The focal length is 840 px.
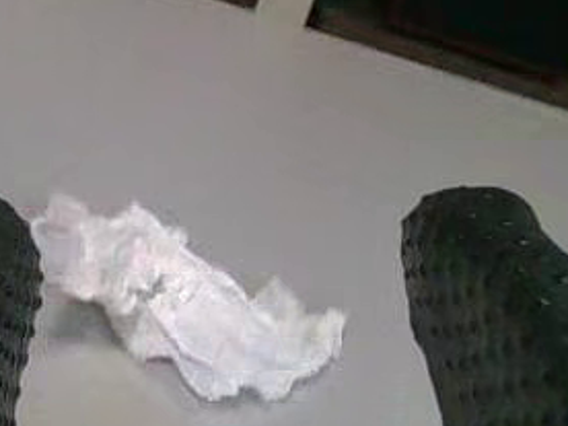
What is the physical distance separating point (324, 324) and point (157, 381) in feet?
0.211

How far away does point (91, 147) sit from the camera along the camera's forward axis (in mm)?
334

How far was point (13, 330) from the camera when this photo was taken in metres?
0.086

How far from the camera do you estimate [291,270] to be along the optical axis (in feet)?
1.004

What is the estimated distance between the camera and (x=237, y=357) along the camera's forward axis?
9.65 inches

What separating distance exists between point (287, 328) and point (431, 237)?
17.0 centimetres

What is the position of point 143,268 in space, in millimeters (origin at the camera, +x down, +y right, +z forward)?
(17, -42, 249)

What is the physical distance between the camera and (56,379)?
0.715 feet

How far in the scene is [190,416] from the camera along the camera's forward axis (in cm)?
22.5

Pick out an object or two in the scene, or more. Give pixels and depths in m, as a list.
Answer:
- tissue [186, 305]: 0.248 m

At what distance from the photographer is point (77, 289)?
239 millimetres

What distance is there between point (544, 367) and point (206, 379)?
16.9 centimetres

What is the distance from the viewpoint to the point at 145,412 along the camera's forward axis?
0.220 metres

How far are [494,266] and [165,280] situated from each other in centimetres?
17.4

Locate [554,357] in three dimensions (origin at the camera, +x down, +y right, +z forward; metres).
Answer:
(0.012, 0.022, 0.074)
